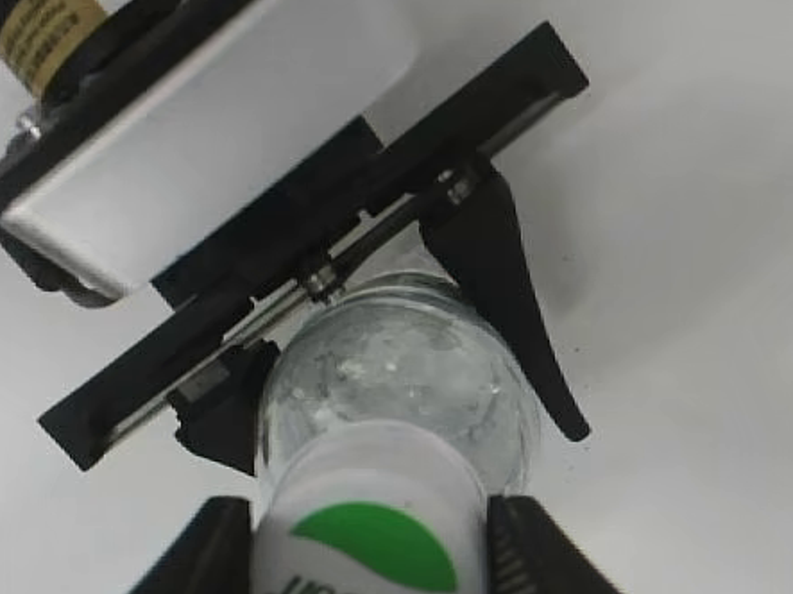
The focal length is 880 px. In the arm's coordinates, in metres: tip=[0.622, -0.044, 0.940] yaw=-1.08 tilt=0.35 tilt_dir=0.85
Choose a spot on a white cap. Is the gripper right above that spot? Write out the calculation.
White cap: pixel (369, 587)
Going straight down, the gripper lands at: (371, 563)
Offset right in the image: about 0.002 m
Offset up in the image: about 0.004 m
Image right, in the arm's axes = (cos(yaw), sin(yaw)) = (cos(-1.08), sin(-1.08)) = (0.471, -0.882)
Image up, in the arm's axes = (-sin(yaw), cos(yaw)) = (0.882, 0.471)
Move = offset right * image right + offset up * image up = 0.002 * (0.471, -0.882) + 0.004 * (0.882, 0.471) = (0.004, 0.000) m
New position = tip + move = (0.622, -0.044) + (0.004, 0.000) = (0.626, -0.044) m
Distance to move = sqrt(0.004^2 + 0.000^2) = 0.004 m
Lined up (within 0.02 m)? 0.004 < 0.02, so yes
